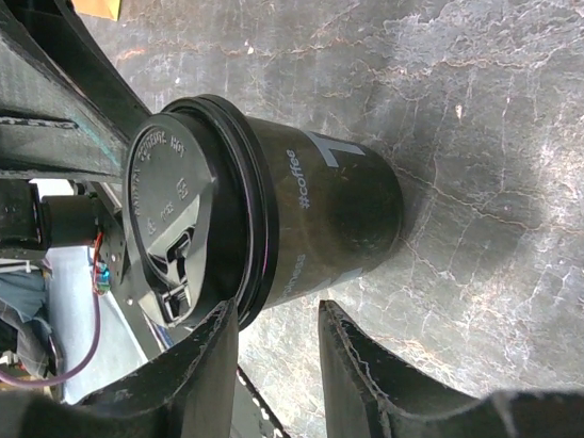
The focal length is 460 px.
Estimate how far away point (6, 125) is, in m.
0.19
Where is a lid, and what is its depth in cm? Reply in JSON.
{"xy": [182, 189], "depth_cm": 16.5}
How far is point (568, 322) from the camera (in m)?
0.16
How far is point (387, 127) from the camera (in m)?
0.22
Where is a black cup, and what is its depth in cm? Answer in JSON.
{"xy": [263, 203], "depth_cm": 15.4}
